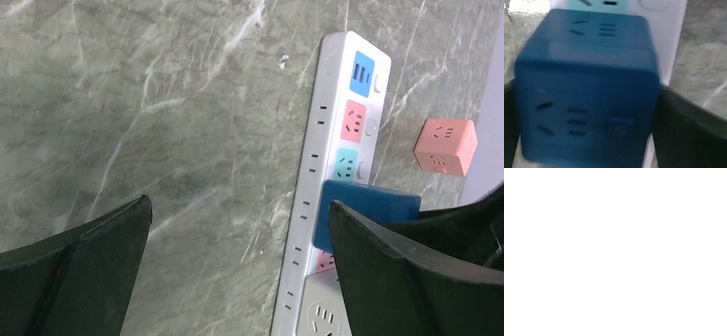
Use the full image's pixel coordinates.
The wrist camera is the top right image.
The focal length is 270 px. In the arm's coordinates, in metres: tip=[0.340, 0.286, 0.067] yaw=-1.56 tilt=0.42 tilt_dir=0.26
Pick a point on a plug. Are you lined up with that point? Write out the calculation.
Plug: pixel (586, 92)
Going straight down, the gripper lands at: (585, 83)
Gap right in the image ≈ 0.007 m
Gap up in the image ≈ 0.021 m (measured parallel to the ground, though from here the point appears below the landing spot)
Image right, in the arm's axes = (cos(yaw), sin(yaw)) = (cos(-1.56), sin(-1.56)) = (0.011, -1.000)
Image up, in the arm's axes = (-sin(yaw), cos(yaw)) = (1.000, 0.011)
Move = gap right × image right + gap up × image up = 0.007 × (0.011, -1.000) + 0.021 × (1.000, 0.011) = (0.021, -0.007) m
Target = tip + move = (0.340, 0.286) + (0.021, -0.007) = (0.361, 0.279) m
Length of the move = √(0.021² + (-0.007)²) = 0.022 m
Lined up (within 0.02 m)? 0.022 ≥ 0.02, so no
